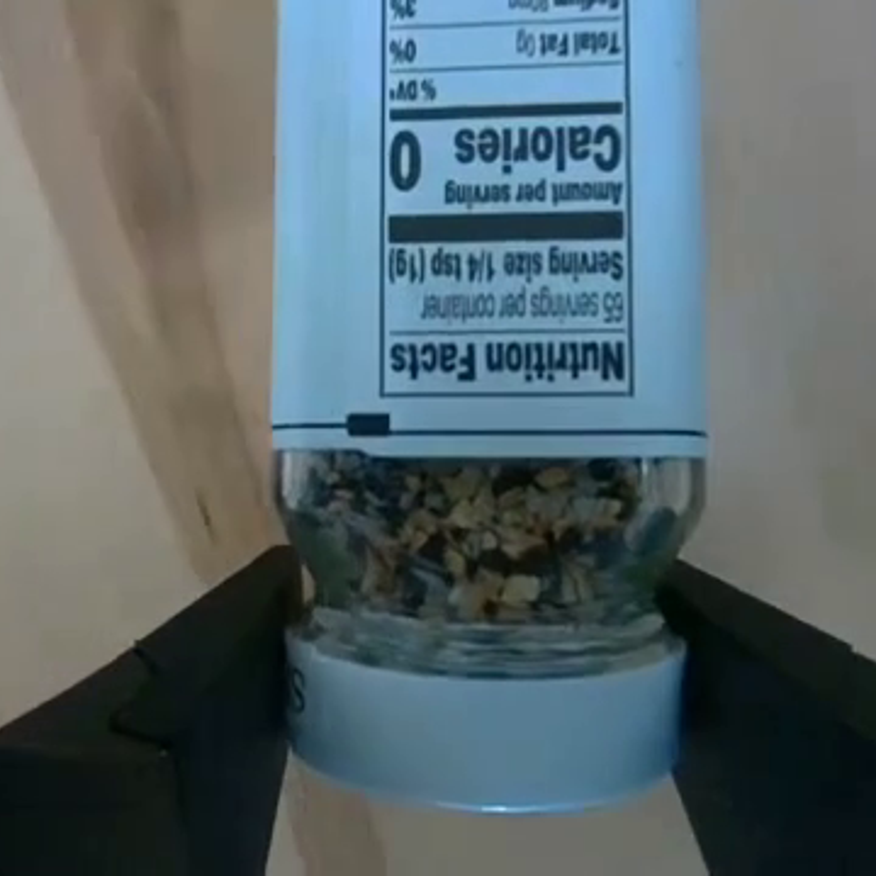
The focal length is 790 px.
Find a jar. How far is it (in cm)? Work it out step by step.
Position in the image: (490, 220)
Endpoints: (273, 406), (704, 406)
Span in pixels = 704 - 273 = 431 px
Real span ~ 4.1 cm
Distance from the camera = focal length * real span / span in pixels = 790 * 4.1 / 431 = 7.5 cm
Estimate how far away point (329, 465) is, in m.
0.07
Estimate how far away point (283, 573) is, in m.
0.10
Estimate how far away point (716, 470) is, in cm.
11.4
